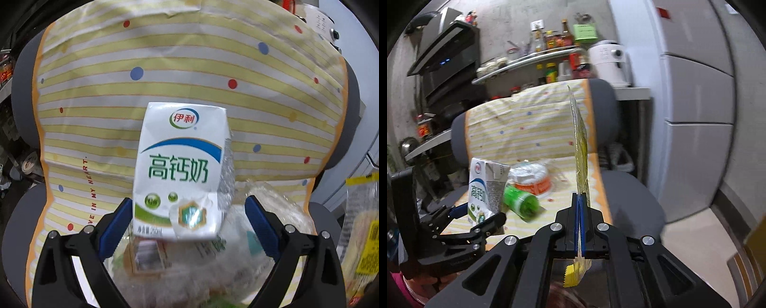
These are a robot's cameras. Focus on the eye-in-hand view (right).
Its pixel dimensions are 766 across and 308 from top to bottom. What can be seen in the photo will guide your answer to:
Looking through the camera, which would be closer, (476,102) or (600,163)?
(600,163)

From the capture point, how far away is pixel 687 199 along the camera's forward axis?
63.1 centimetres

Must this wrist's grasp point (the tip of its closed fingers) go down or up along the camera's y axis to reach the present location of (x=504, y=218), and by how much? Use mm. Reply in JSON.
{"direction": "down", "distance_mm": 32}

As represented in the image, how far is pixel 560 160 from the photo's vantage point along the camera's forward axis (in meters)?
0.540

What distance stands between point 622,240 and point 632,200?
320 millimetres

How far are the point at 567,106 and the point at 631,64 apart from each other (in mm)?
537

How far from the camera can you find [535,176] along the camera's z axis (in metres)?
0.412

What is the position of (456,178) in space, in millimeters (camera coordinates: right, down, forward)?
(-1115, 150, 995)

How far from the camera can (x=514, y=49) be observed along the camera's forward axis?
690mm

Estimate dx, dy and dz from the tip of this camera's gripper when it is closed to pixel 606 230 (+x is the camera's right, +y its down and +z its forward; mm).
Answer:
(15, 3, -52)

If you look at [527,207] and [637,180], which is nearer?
[527,207]

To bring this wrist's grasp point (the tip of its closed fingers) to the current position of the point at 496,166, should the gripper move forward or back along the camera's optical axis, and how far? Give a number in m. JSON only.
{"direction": "forward", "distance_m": 0.030}

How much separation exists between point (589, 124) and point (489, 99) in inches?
35.31

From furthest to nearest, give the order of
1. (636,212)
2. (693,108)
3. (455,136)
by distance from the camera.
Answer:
(455,136) > (693,108) > (636,212)

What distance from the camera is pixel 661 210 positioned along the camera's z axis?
0.303m

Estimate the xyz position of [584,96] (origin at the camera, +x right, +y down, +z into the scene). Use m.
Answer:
(0.024, -0.237, 0.495)

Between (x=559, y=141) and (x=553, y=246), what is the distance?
46.9 centimetres

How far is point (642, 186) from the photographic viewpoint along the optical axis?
1.315 feet

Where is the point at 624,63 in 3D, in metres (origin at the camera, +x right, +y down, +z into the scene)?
(0.249, -0.530, 0.629)

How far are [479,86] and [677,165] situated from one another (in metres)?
1.403

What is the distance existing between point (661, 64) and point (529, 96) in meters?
0.519

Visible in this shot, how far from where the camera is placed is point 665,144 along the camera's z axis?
52.6 cm

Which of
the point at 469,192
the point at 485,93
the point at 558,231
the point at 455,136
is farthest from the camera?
the point at 485,93

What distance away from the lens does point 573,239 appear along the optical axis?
75 millimetres

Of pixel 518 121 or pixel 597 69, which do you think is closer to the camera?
pixel 518 121

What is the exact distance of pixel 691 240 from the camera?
0.556 metres

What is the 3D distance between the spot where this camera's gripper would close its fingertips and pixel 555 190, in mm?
349
